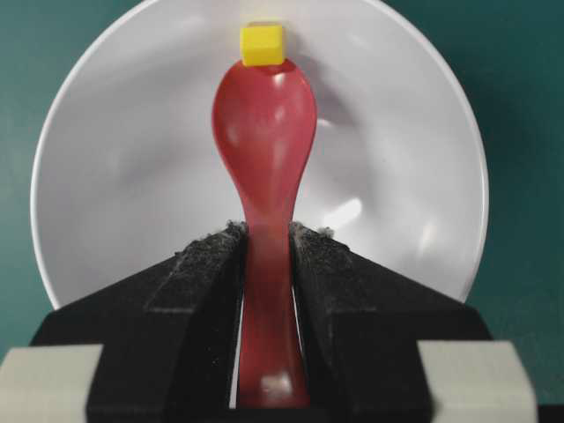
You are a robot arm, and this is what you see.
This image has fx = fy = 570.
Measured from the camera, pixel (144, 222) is 23.2 centimetres away.
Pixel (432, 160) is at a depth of 19.8 centimetres.
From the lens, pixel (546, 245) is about 23.9 centimetres away.
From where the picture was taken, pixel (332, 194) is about 24.0 centimetres away.
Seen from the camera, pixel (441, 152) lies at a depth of 19.2 centimetres.
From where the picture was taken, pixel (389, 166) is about 22.1 centimetres away.
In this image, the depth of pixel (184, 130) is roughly 23.4 centimetres.
